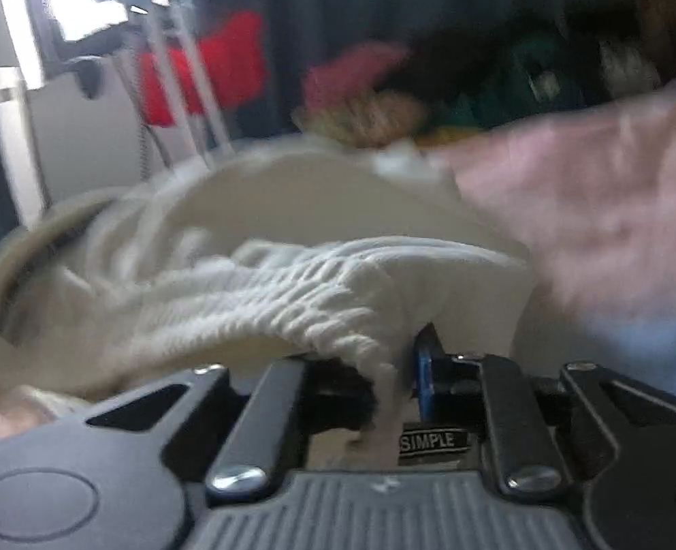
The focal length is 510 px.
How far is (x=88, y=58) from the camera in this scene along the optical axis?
4.806ft

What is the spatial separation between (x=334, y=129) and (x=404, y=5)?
50.7 centimetres

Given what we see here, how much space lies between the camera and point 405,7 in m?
1.349

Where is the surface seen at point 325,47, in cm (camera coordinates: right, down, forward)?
(-4.7, -67.8, 140.7)

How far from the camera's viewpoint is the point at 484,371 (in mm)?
92

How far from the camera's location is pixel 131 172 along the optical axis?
1611 millimetres

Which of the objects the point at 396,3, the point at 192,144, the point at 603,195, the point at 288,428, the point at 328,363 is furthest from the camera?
the point at 396,3

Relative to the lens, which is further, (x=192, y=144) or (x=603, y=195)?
(x=192, y=144)

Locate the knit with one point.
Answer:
(217, 295)

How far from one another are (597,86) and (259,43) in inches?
31.24

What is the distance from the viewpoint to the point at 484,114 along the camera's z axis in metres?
1.025

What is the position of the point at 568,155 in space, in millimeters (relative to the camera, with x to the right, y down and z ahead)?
(212, -109, 423)

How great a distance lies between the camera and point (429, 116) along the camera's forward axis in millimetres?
1088

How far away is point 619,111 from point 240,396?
51.9 cm

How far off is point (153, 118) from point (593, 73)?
1049mm

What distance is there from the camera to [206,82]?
107.6 cm

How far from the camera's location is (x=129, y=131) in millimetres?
1550

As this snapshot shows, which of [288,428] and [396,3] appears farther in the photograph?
[396,3]
